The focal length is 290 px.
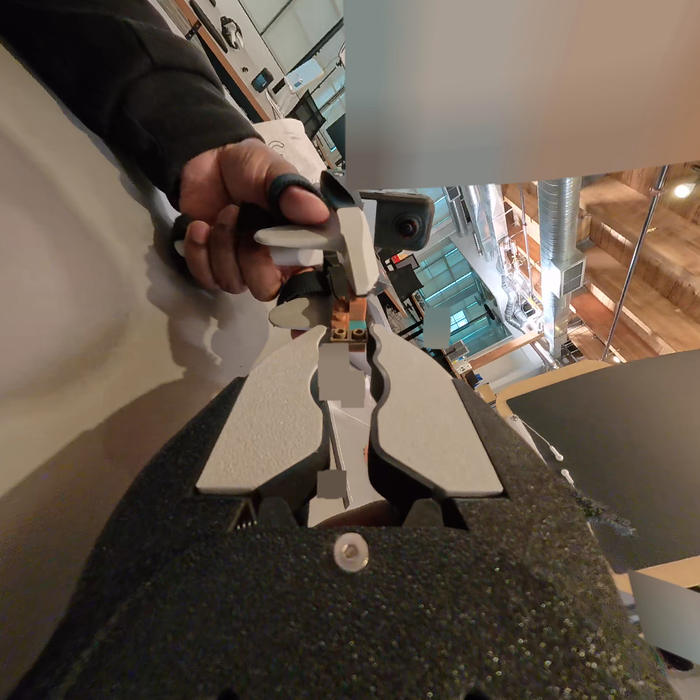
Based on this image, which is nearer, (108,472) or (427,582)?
(427,582)

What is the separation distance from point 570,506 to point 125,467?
0.503 ft

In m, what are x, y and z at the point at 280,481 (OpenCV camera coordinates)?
(-0.015, 0.029, 0.065)

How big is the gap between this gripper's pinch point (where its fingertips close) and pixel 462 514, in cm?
9.8

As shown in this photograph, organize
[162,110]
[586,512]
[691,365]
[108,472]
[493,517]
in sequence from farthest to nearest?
[691,365]
[586,512]
[162,110]
[108,472]
[493,517]

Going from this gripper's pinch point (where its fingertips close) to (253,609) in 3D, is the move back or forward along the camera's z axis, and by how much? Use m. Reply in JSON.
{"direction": "back", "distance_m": 0.101}

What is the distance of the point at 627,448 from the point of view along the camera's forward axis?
48.1cm

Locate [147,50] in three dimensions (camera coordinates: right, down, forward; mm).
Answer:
(-130, -193, 189)

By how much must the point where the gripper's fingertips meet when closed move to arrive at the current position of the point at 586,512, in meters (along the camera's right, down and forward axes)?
(0.328, 0.235, 0.264)

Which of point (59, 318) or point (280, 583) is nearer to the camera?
point (280, 583)

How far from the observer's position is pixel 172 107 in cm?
20.0

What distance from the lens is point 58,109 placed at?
19.1 centimetres

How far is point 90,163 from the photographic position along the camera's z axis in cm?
19.1

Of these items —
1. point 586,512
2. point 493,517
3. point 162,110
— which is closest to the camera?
point 493,517

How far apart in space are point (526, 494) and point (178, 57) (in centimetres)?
30.8

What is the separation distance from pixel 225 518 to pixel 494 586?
4.9 centimetres

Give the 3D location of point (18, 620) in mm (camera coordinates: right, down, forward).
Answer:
(-92, 76, 82)

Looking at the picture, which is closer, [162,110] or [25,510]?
[25,510]

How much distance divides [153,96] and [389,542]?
286 mm

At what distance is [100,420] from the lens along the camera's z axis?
123 mm

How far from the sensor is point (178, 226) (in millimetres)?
210

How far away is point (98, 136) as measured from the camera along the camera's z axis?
209 mm

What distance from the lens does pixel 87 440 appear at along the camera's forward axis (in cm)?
11.6

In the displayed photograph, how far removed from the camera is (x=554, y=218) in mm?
3376

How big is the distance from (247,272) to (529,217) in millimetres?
5813

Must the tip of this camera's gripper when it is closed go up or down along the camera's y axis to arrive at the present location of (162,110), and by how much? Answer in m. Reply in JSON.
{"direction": "up", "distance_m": 0.153}

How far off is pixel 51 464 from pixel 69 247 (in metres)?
0.11
